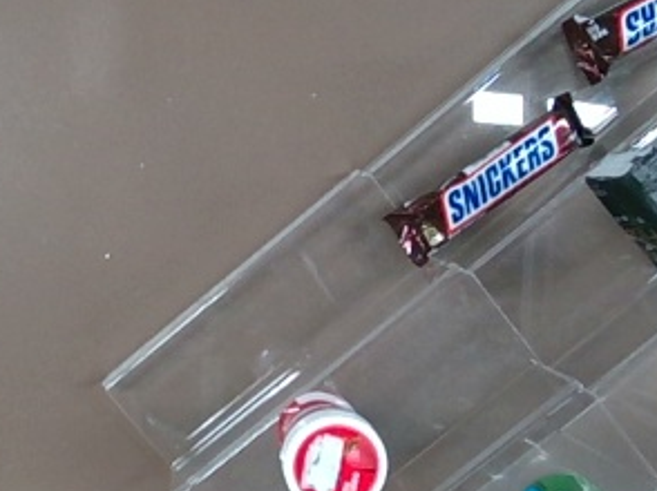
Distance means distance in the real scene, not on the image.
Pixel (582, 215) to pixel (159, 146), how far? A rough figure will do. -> 28 centimeters.
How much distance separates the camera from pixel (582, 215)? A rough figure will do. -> 62 centimeters.
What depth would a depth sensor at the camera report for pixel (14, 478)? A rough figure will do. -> 59 centimeters.
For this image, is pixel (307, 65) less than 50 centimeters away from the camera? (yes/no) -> No.
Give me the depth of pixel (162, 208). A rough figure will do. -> 60 centimeters.
